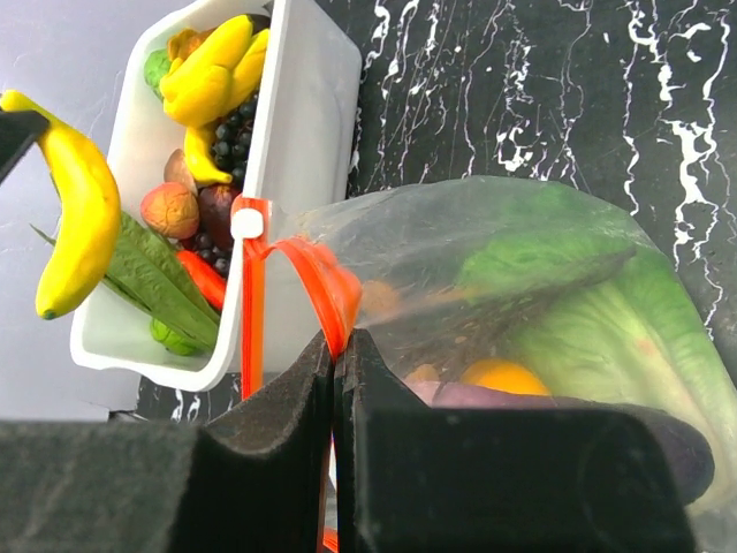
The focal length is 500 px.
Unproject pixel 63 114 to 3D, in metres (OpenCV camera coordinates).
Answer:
(-0.435, -0.231, 0.707)

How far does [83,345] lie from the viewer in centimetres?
55.6

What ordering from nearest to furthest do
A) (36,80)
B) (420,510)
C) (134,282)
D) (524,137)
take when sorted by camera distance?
(420,510) → (524,137) → (134,282) → (36,80)

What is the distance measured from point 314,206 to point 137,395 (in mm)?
506

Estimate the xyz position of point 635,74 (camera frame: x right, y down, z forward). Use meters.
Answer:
(0.201, -0.152, 0.375)

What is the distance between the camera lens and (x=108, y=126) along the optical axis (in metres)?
0.754

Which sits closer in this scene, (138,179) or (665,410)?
(665,410)

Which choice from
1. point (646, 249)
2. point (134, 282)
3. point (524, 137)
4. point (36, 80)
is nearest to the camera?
point (646, 249)

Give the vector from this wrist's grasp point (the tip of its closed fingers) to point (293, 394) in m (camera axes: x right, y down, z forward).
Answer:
(-0.005, 0.004, -0.055)

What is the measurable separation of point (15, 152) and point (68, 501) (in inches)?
14.93

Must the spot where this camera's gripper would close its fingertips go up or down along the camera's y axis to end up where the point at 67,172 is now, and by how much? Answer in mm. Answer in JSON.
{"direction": "up", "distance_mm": 89}

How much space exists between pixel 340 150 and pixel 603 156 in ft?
0.845

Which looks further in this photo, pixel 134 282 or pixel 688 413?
pixel 134 282

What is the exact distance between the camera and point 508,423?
3.4 centimetres

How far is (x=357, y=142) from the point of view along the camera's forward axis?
553 mm

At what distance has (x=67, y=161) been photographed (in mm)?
337

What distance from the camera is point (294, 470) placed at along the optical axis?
2.80 inches

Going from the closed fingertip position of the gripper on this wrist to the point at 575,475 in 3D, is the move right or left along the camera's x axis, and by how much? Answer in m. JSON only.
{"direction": "right", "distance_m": 0.022}

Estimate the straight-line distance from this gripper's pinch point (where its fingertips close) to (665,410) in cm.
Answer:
25.5

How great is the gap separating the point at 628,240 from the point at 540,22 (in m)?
0.222

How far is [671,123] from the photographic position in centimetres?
35.2

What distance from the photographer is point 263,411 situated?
8.6 centimetres

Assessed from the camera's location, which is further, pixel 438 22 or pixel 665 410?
pixel 438 22

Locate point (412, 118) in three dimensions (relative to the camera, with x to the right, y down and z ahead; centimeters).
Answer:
(4.5, -16.1, 50.9)

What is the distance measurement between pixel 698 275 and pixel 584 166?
11.6cm

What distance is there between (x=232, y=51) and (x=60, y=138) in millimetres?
214

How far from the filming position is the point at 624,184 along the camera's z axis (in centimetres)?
36.4
